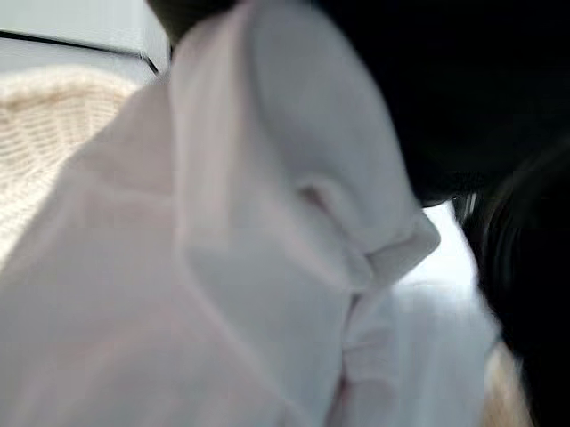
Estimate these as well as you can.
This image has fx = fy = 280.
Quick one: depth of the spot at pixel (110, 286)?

About 10.4 cm from the camera.

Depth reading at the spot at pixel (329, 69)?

Its depth is about 6.8 cm.

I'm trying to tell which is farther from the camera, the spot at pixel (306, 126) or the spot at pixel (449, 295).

Looks like the spot at pixel (449, 295).

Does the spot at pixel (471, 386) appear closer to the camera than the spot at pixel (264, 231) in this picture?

No

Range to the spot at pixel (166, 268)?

Around 9.7 cm.

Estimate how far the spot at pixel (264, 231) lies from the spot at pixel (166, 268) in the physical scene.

Somewhere around 4.1 cm.

